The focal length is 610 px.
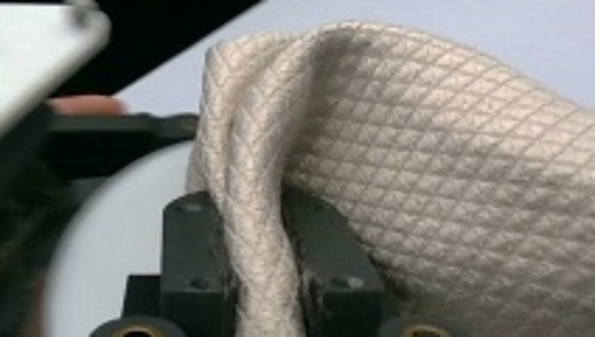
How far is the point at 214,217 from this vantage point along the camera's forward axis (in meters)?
0.10

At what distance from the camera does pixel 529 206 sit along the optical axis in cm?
9.5

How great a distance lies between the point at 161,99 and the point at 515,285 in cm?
41.0

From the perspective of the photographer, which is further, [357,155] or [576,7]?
[576,7]

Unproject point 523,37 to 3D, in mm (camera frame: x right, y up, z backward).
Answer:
(137, 80, -414)

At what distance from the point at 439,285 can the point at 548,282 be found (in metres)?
0.02

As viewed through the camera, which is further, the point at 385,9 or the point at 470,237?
the point at 385,9

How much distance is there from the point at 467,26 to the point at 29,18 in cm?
37.0

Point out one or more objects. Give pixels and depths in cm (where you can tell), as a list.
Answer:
- cup (91, 254)
- cloth (515, 197): 9.5 cm

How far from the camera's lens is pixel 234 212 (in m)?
0.09

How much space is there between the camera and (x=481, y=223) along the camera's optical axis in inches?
3.86

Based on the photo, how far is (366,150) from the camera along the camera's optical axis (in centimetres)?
10.9

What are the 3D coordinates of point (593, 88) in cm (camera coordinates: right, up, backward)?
(15.3, 4.1, -35.4)

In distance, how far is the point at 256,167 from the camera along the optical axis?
9.5cm

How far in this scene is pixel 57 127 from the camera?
0.536ft

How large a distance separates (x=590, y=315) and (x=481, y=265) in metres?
0.02

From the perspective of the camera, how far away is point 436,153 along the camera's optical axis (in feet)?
0.33
